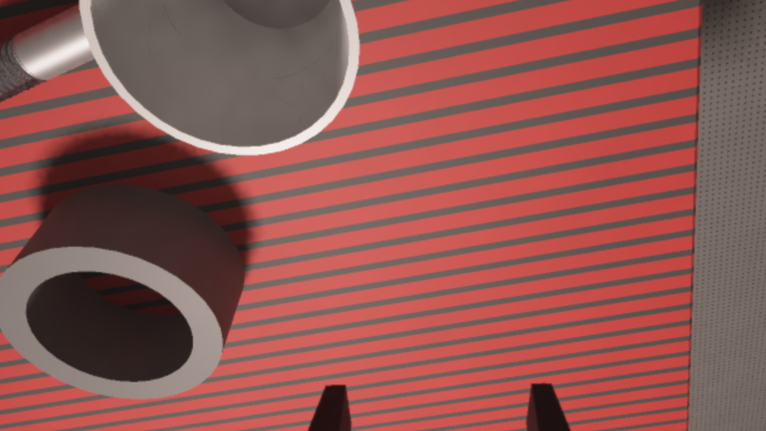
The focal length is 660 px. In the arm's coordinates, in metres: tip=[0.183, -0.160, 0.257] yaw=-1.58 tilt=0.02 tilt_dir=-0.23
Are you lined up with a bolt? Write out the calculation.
Bolt: at (1, 72)
Spot straight below the gripper: (434, 0)
Error right in the picture ~ -0.168 m
Error up in the picture ~ -0.017 m
Picture right, in the arm's axes = (cos(yaw), sin(yaw)) = (cos(-1.58), sin(-1.58)) = (-0.009, -1.000)
Picture up, in the arm's axes = (-sin(yaw), cos(yaw)) = (1.000, -0.009)
Move = error right * picture right + error up * picture up = -0.168 * (-0.009, -1.000) + (-0.017) * (1.000, -0.009) = (-0.015, 0.168) m
Goal = tip + move = (0.183, -0.160) + (-0.015, 0.168) = (0.168, 0.008) m
Distance to move = sqrt((-0.015)**2 + 0.168**2) = 0.169 m
Lined up (within 0.02 m)? 0.169 >= 0.02, so no
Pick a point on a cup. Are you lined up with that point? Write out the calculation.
Cup: at (223, 30)
Spot straight below the gripper: (434, 0)
Error right in the picture ~ -0.082 m
Error up in the picture ~ -0.004 m
Picture right, in the arm's axes = (cos(yaw), sin(yaw)) = (cos(-1.58), sin(-1.58)) = (-0.009, -1.000)
Picture up, in the arm's axes = (-sin(yaw), cos(yaw)) = (1.000, -0.009)
Move = error right * picture right + error up * picture up = -0.082 * (-0.009, -1.000) + (-0.004) * (1.000, -0.009) = (-0.003, 0.082) m
Goal = tip + move = (0.183, -0.160) + (-0.003, 0.082) = (0.180, -0.078) m
Distance to move = sqrt((-0.003)**2 + 0.082**2) = 0.082 m
Lined up (within 0.02 m)? 0.082 >= 0.02, so no
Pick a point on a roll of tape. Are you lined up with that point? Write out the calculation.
Roll of tape: at (104, 328)
Spot straight below the gripper: (434, 0)
Error right in the picture ~ -0.180 m
Error up in the picture ~ -0.169 m
Picture right, in the arm's axes = (cos(yaw), sin(yaw)) = (cos(-1.58), sin(-1.58)) = (-0.009, -1.000)
Picture up, in the arm's axes = (-sin(yaw), cos(yaw)) = (1.000, -0.009)
Move = error right * picture right + error up * picture up = -0.180 * (-0.009, -1.000) + (-0.169) * (1.000, -0.009) = (-0.167, 0.182) m
Goal = tip + move = (0.183, -0.160) + (-0.167, 0.182) = (0.016, 0.022) m
Distance to move = sqrt((-0.167)**2 + 0.182**2) = 0.247 m
Lined up (within 0.02 m)? 0.247 >= 0.02, so no
